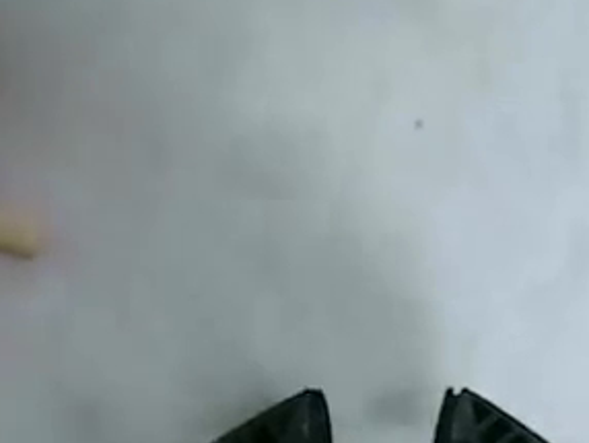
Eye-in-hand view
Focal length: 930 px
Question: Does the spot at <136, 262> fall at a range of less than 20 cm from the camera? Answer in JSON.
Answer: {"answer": true}

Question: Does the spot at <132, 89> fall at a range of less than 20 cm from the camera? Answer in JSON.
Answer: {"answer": true}

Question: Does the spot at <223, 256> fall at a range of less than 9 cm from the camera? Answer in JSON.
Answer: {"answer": false}

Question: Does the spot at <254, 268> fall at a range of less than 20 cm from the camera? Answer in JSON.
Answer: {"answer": true}

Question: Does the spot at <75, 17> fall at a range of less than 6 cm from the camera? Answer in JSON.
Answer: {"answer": false}

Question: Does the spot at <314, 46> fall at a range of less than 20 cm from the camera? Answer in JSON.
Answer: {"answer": true}

